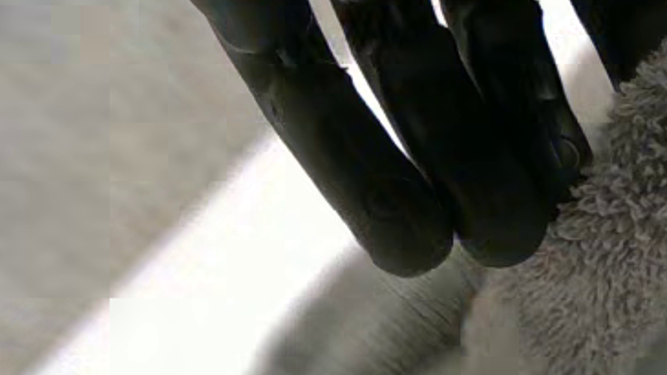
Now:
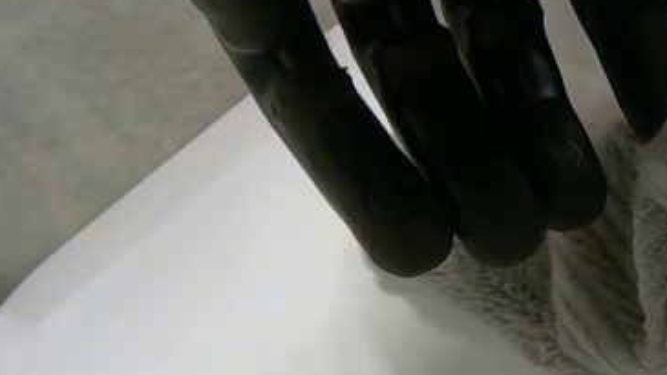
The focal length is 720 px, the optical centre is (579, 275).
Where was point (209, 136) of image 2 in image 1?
[133, 285]
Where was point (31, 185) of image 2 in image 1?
out of view
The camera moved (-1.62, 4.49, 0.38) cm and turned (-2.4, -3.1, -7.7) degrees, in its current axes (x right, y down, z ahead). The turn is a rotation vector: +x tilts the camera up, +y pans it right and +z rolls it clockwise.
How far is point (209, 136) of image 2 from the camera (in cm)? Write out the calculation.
In image 1: (133, 285)
Lens distortion: small
Corrected for the turn = (133, 285) rotated by (2.4, 3.1, 7.7) degrees = (189, 200)
Disparity in y = 200 - 136 = 64 px
Pixels from centre = 200 - 275 = -75 px
Depth = (focal length * move down - pixels from centre * move ahead) / disparity = (720 * 4.49 - (-75) * 0.38) / 64 = (3232.8 - (-28.5)) / 64 = 3261.3 / 64 = 51.0 cm
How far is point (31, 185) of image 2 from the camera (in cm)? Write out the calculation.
In image 1: out of view, so can't triangulate
Estimated depth: about 49.7 cm
